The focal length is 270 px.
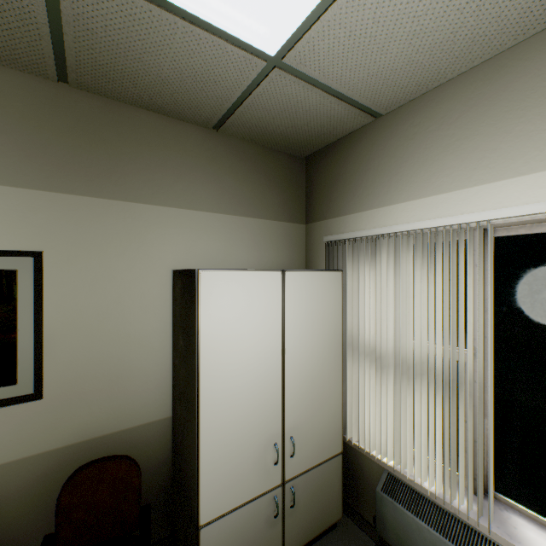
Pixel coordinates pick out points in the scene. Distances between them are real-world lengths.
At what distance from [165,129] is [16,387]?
76.9 inches

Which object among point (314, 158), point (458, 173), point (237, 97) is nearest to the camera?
point (458, 173)

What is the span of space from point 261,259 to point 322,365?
107 centimetres

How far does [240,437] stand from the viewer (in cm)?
171

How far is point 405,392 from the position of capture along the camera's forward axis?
189 cm

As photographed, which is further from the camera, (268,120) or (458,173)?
(268,120)

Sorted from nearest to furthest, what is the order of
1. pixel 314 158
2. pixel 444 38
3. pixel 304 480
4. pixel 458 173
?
pixel 444 38 → pixel 458 173 → pixel 304 480 → pixel 314 158

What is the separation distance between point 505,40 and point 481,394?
187cm

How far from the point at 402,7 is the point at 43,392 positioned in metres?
2.79

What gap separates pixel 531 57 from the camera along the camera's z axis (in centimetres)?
139

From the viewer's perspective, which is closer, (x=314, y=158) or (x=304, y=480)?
(x=304, y=480)

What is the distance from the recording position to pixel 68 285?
1743mm

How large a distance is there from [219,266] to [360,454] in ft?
6.42

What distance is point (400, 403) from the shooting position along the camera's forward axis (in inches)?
71.9

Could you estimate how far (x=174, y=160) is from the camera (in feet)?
6.91

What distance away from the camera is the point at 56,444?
1.71 m

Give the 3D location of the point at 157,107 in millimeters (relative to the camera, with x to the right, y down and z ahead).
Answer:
(-834, -1190, 1969)

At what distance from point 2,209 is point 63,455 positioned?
155 centimetres

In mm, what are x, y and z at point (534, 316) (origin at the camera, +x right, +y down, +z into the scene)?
(1450, 239, 1514)

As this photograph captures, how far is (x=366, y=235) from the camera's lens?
2082 millimetres

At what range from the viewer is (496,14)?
126 cm

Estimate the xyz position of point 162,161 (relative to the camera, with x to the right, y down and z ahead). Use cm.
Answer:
(-83, -84, 206)

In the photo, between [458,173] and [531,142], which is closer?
[531,142]
